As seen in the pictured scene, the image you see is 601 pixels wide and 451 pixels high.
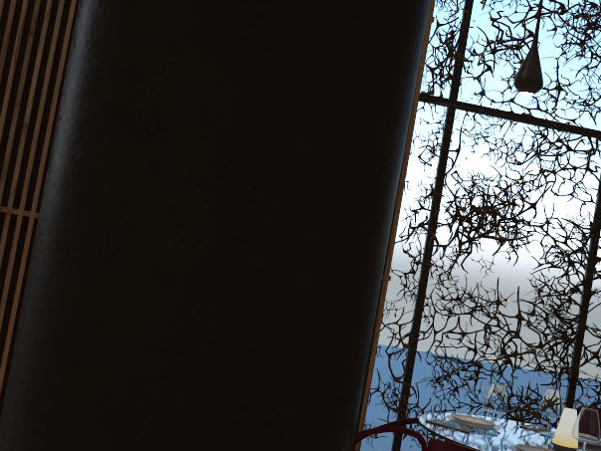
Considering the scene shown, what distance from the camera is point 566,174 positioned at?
23.6 feet

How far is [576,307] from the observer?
720 cm

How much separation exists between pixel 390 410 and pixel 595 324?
182 centimetres

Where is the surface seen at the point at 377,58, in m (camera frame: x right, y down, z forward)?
(0.06, -0.12, 0.66)

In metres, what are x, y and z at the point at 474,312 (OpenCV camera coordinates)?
(1.35, 0.68, 7.02)

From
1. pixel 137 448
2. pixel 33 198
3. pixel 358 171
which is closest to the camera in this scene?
pixel 137 448

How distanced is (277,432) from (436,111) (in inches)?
257

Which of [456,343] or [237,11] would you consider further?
[456,343]

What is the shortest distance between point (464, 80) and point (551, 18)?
0.90 metres

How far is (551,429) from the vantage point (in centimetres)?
598

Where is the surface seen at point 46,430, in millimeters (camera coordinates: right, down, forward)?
(-182, 147, 627)

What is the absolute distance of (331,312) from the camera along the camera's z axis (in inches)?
25.7

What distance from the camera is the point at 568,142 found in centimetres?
720

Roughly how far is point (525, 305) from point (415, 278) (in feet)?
3.06

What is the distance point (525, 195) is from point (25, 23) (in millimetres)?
4029

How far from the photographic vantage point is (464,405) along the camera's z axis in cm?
667

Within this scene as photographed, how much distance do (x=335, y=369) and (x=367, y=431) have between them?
16.2ft

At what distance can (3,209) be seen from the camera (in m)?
5.85

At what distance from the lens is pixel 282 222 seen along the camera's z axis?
62 cm

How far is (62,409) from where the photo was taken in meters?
0.62

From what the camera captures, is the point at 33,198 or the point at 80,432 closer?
the point at 80,432

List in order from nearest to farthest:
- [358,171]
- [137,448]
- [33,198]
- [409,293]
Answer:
[137,448] < [358,171] < [33,198] < [409,293]

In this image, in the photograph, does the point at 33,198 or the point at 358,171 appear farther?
the point at 33,198
